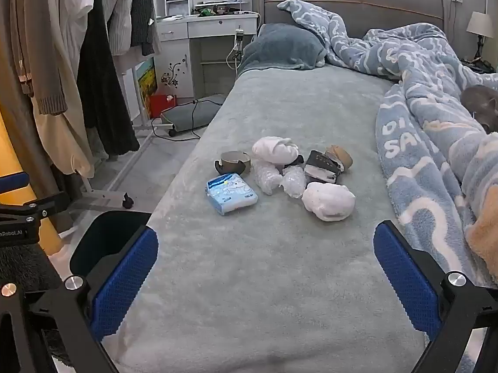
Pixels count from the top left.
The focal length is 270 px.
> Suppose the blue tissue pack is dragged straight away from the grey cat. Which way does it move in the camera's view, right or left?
Left
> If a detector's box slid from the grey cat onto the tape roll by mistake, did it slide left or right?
Left
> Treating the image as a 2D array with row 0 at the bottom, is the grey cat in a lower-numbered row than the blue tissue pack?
No
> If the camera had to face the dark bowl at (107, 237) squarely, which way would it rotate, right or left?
Left
